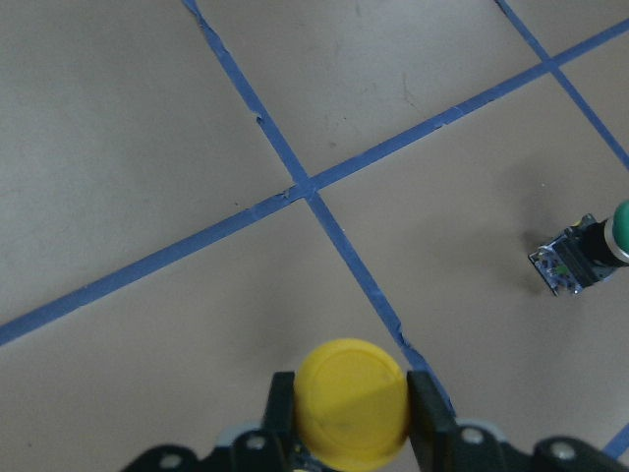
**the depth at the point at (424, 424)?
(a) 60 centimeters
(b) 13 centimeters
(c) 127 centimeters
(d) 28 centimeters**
(b) 13 centimeters

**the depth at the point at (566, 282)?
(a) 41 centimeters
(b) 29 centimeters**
(b) 29 centimeters

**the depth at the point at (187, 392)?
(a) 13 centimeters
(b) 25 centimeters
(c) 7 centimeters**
(b) 25 centimeters

